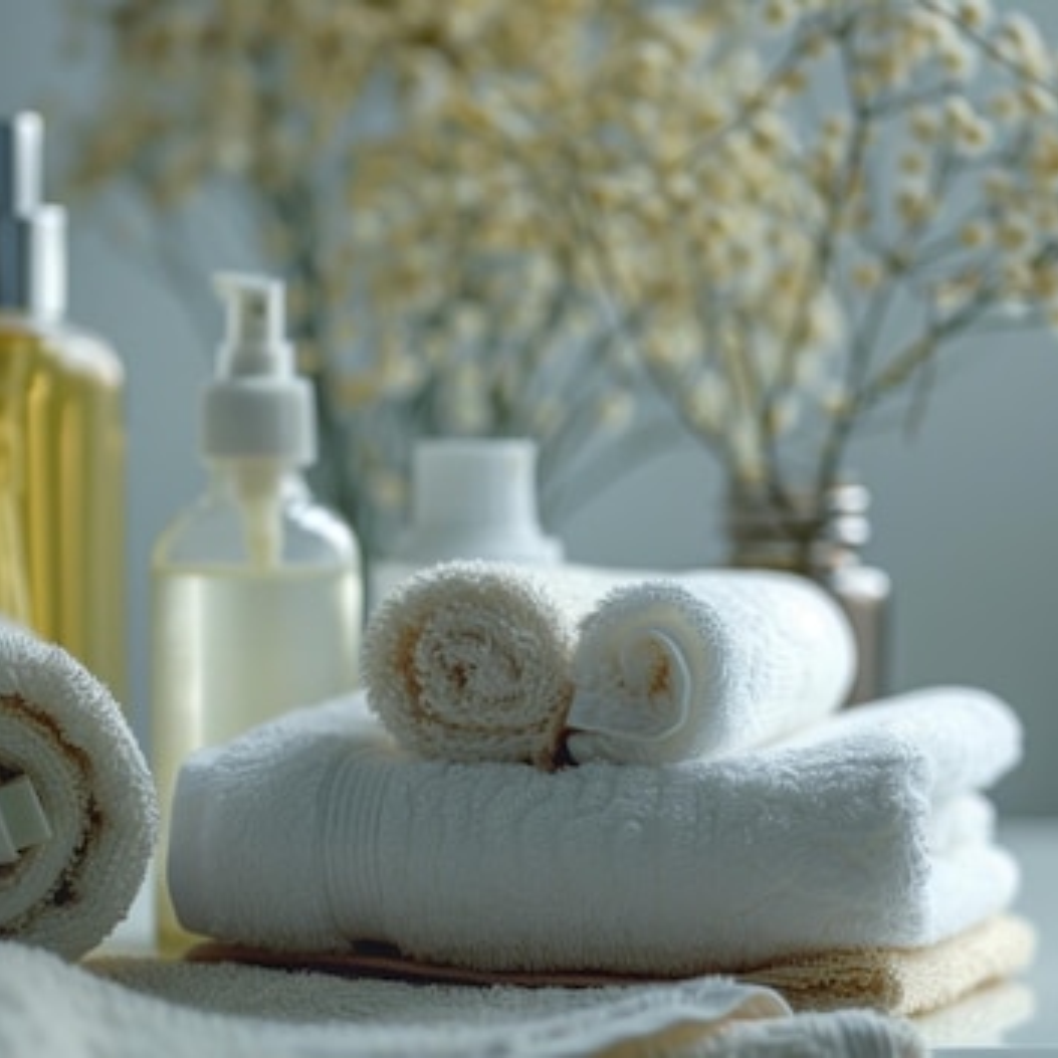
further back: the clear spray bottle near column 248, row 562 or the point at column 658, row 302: The point at column 658, row 302.
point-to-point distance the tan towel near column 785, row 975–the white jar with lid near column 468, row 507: 232 mm.
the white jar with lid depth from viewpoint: 1102 mm.
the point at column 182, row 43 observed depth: 1385 mm.
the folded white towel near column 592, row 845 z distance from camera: 923 mm.
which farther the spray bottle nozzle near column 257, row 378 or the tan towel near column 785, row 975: The spray bottle nozzle.
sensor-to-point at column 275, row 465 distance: 1075 mm.
